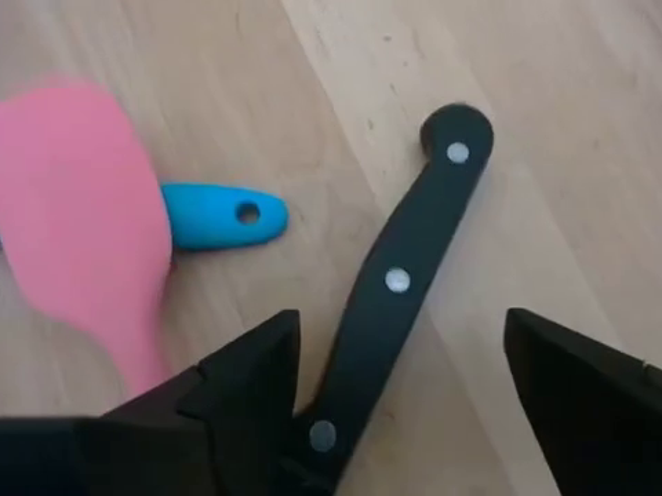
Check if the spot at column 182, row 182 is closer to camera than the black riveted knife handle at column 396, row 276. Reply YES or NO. NO
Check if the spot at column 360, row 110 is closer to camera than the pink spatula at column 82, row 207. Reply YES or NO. NO
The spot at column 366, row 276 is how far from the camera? 0.107 meters
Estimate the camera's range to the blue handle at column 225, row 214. 0.120 meters
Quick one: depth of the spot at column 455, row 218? 0.110 meters
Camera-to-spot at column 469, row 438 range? 0.115 meters
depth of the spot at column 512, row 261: 0.126 meters
